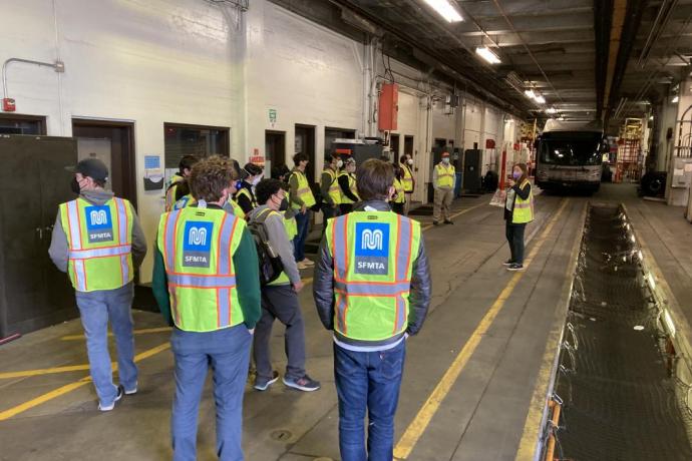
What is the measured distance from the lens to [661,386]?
5.84m

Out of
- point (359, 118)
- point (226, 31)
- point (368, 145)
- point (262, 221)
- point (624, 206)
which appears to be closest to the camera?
point (262, 221)

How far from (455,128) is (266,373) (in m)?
18.8

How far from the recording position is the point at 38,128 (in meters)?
5.85

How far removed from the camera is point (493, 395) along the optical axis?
4.19 meters

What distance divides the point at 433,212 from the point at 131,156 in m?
9.05

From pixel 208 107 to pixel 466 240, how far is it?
6000 millimetres

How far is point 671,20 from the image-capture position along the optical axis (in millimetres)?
12773

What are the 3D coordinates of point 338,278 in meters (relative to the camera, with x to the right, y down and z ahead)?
(-0.04, 0.25, 2.74)

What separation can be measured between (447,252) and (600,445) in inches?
213

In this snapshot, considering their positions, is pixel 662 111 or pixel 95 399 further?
pixel 662 111

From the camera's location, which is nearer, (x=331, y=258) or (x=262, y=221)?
(x=331, y=258)

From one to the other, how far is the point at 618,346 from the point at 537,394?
137 inches

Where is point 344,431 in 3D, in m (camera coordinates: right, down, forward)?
(-0.01, 1.07, 2.76)

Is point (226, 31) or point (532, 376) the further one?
point (226, 31)

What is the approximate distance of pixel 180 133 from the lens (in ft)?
26.2

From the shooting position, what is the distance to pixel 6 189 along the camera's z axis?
5.17 m

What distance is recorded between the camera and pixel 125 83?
6750mm

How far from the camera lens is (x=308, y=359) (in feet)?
16.1

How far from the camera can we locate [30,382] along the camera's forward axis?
439cm

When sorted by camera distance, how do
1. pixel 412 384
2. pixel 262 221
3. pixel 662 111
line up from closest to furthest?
pixel 262 221
pixel 412 384
pixel 662 111

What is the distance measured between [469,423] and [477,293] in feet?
11.7

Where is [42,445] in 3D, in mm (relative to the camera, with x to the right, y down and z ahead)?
(-2010, 1425, 3441)
